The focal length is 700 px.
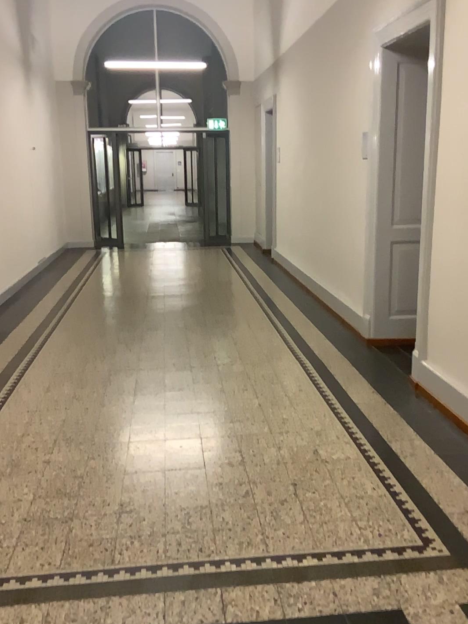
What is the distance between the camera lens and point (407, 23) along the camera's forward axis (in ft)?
15.7

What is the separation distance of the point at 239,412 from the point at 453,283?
1494 mm

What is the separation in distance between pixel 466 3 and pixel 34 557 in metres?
3.51

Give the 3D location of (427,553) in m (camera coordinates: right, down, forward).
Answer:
(0.74, 0.93, 2.70)

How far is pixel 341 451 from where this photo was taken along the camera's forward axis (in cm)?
365

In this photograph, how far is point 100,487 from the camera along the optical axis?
10.8 feet

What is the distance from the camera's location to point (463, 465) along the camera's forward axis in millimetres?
3432

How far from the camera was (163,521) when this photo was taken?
299 centimetres

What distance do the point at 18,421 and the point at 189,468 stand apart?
4.00ft

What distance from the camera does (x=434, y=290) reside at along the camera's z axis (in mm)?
4413

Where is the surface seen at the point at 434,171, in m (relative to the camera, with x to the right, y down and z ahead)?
(1.26, -0.88, 4.36)

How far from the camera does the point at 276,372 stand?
4955 millimetres

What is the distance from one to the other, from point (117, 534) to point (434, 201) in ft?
9.15

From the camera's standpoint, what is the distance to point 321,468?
347 centimetres

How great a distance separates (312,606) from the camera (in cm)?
241

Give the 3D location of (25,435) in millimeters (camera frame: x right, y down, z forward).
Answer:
(-1162, 686, 3929)
